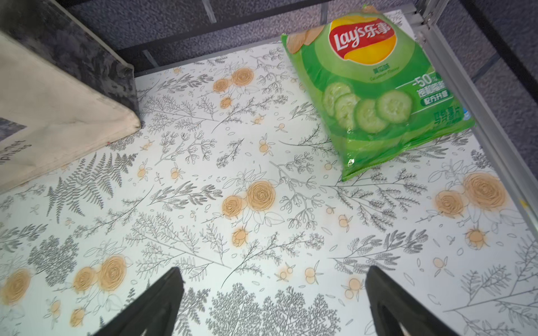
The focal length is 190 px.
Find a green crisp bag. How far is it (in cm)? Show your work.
Position in the image: (375, 96)
Endpoints: (347, 15), (408, 149)
Size in the image = sqrt((408 - 347)^2 + (149 - 15)^2) = 147 px
Real size ≈ 17.1 cm
Distance from the camera = focal length * real size / size in the image = 190 * 17.1 / 147 = 22.1 cm
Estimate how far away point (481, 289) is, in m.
0.187
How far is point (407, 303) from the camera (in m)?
0.069
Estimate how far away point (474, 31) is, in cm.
28.9
